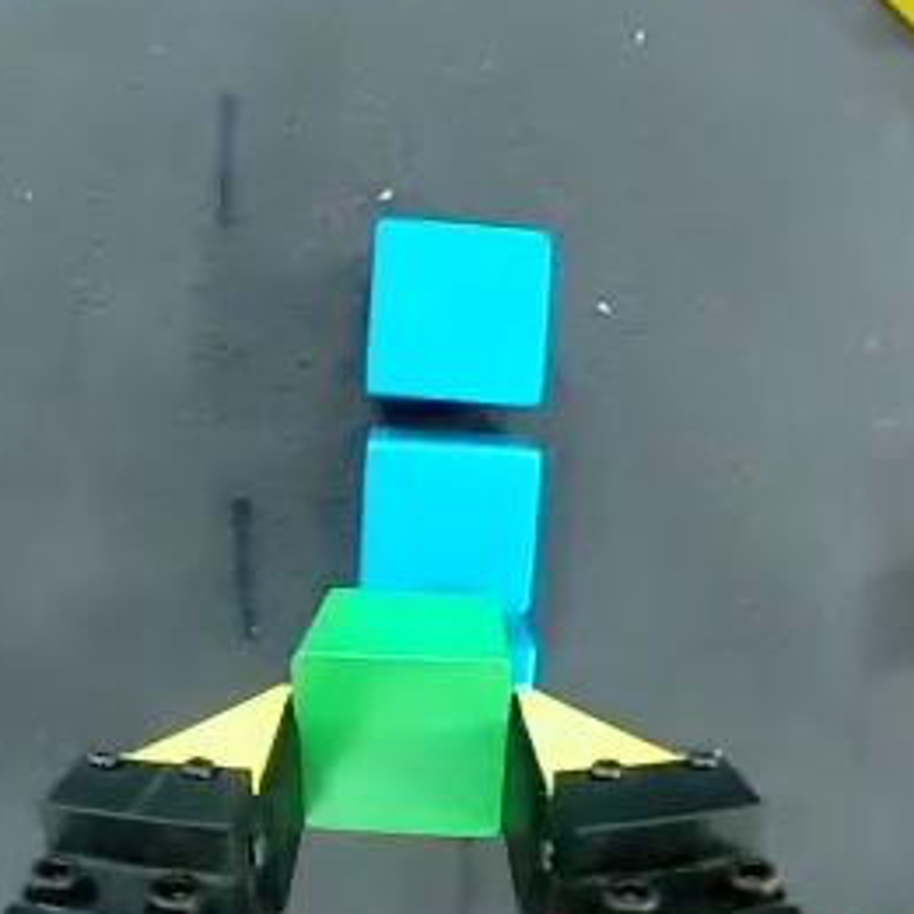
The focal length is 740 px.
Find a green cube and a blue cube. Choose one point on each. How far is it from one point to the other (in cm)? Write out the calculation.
Green cube: pixel (393, 674), depth ≈ 9.8 cm
Blue cube: pixel (457, 288), depth ≈ 12.3 cm
Offset in the image plane ≈ 5.8 cm
Depth offset = 12.3 - 9.8 = 2.5 cm
Distance = √(offset in the image plane² + depth offset²) = √(5.8² + 2.5²) = 6.3 cm
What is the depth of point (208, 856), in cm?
6.8
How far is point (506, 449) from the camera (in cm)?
12.5
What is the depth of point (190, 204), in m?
0.15
